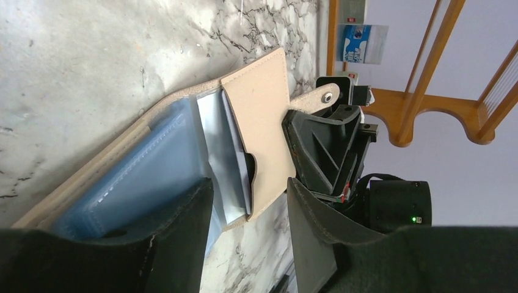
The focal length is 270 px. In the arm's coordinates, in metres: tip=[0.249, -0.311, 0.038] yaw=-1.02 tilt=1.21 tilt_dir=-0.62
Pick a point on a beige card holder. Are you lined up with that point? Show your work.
Beige card holder: at (254, 86)
Going straight down, the gripper lands at: (235, 179)
Error right in the image ~ 0.023 m
Error up in the image ~ 0.048 m
Image right, in the arm's axes = (cos(yaw), sin(yaw)) = (cos(-1.02), sin(-1.02)) = (0.523, -0.852)
Image up, in the arm's axes = (-sin(yaw), cos(yaw)) = (0.852, 0.523)
Move = error right * image right + error up * image up = 0.023 * (0.523, -0.852) + 0.048 * (0.852, 0.523) = (0.053, 0.006) m
Goal = tip + move = (0.249, -0.311) + (0.053, 0.006) = (0.302, -0.305) m
Distance to move = sqrt(0.053**2 + 0.006**2) = 0.053 m
Lined up (within 0.02 m)? 0.053 >= 0.02, so no
